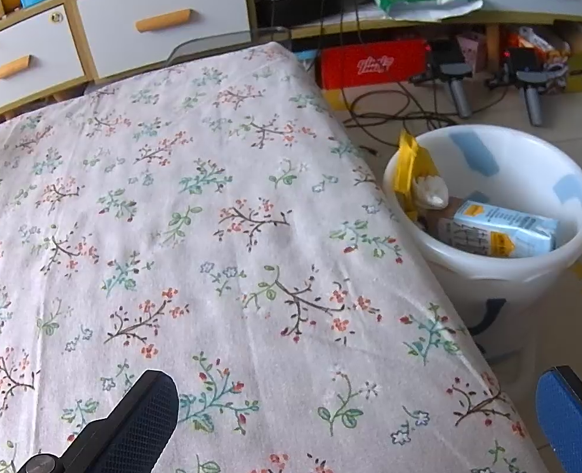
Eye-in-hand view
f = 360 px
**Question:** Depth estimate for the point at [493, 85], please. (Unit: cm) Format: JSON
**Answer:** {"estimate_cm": 96.9}

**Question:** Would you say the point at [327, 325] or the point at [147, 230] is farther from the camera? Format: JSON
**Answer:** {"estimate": "point at [147, 230]"}

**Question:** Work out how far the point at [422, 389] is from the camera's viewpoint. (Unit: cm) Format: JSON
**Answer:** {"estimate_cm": 22.9}

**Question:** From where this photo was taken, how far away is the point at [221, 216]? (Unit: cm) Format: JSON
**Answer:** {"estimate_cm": 35.6}

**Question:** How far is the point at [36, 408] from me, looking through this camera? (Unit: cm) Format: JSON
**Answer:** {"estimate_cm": 25.1}

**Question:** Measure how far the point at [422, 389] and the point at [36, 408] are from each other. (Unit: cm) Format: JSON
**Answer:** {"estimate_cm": 27.9}

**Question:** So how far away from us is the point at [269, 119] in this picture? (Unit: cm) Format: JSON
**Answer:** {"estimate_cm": 41.3}

